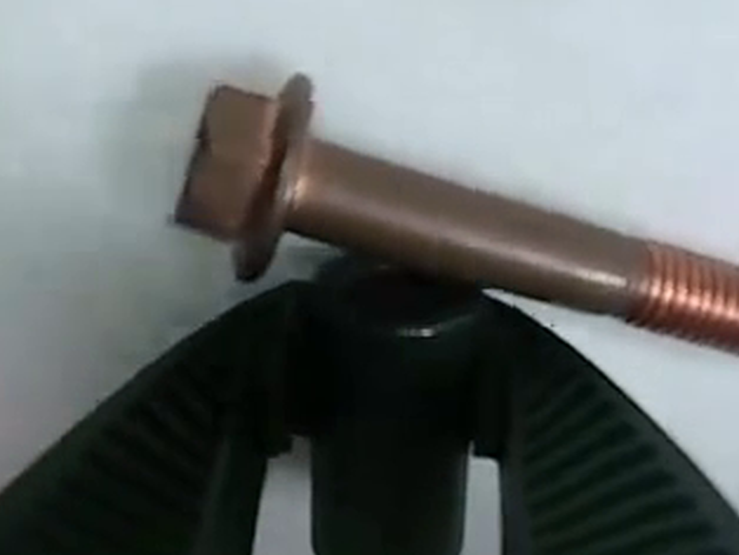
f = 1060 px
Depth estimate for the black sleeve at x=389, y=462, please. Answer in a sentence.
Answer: The image puts the black sleeve at x=389, y=462 at a depth of 12.0 centimetres.
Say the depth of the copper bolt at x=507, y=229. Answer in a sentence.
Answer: The depth of the copper bolt at x=507, y=229 is 11.2 centimetres.
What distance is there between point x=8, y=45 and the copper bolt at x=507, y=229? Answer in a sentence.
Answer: In the real scene, point x=8, y=45 and the copper bolt at x=507, y=229 are separated by 5.4 centimetres, point to point.
